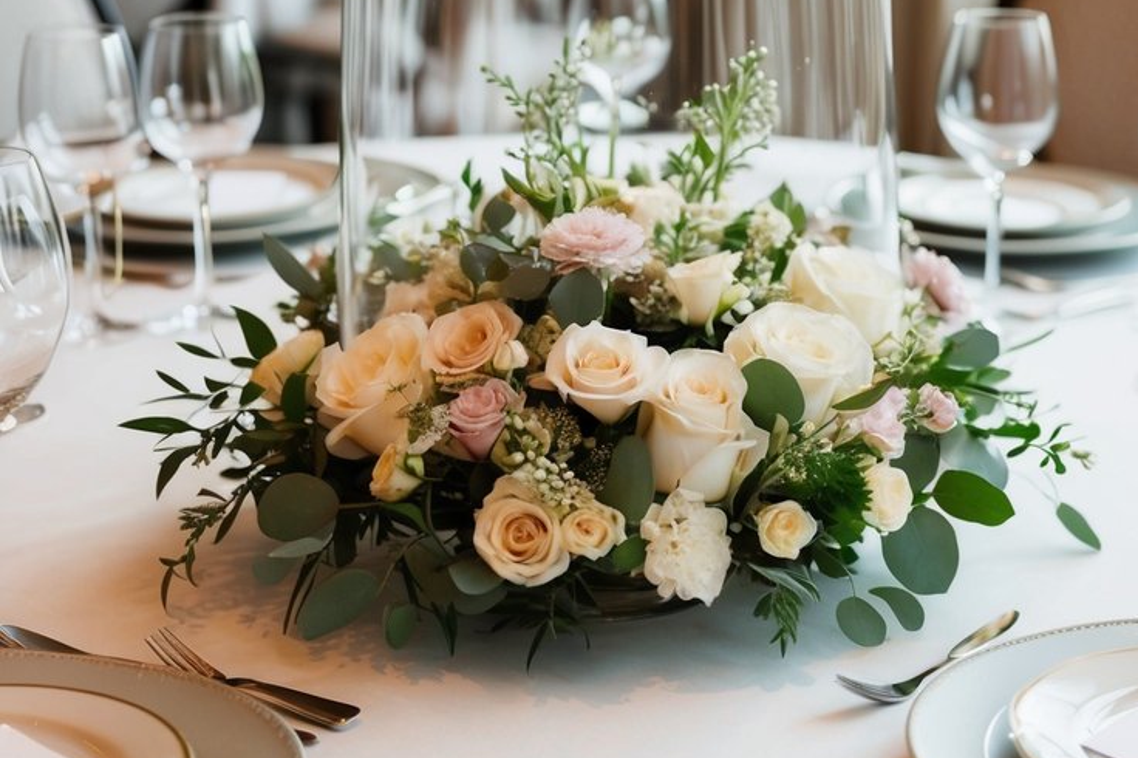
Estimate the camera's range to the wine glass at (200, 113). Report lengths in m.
1.80 m.
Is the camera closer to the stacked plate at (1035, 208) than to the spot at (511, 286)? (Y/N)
N.
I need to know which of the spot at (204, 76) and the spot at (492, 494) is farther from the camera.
The spot at (204, 76).
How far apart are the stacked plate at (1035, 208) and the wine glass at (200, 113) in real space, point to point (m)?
0.56 m.
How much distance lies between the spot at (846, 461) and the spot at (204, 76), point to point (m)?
0.59 m.
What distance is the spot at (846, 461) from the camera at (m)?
1.37 m.
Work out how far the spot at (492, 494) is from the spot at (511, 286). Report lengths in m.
0.10 m.
